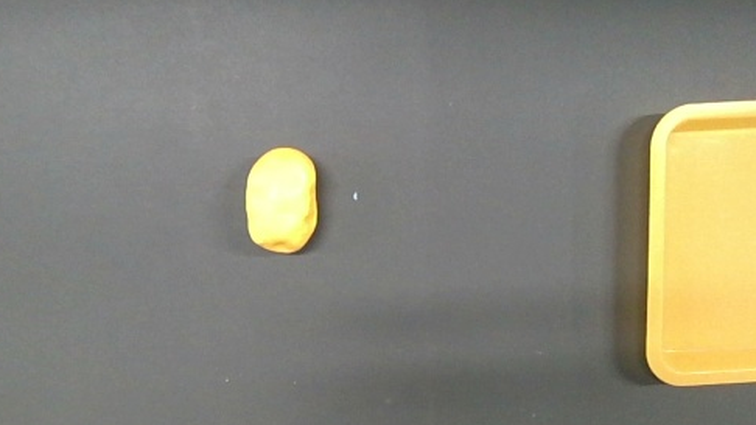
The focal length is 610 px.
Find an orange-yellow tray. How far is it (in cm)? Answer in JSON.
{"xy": [736, 212], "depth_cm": 57.3}
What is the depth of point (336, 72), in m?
0.558
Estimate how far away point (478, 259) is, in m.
0.583
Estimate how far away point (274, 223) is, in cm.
53.4
